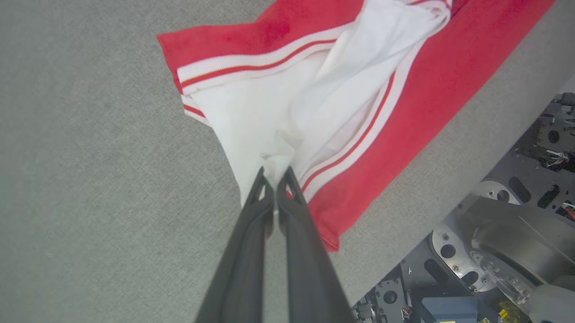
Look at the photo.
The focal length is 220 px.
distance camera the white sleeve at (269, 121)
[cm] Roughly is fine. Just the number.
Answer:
17
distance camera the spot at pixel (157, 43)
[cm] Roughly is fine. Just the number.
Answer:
18
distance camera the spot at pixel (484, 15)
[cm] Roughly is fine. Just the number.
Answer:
18
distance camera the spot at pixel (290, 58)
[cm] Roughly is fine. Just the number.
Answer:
17
